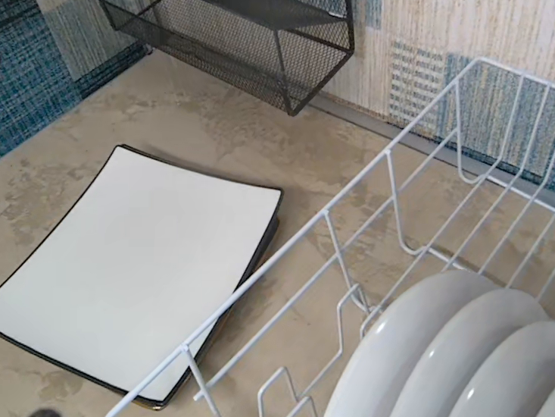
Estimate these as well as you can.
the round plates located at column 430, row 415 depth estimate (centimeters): 24
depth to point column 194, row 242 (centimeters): 52
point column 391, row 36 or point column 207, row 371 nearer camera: point column 207, row 371
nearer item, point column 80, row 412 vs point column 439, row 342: point column 439, row 342
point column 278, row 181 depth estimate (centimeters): 60
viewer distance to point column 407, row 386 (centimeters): 25
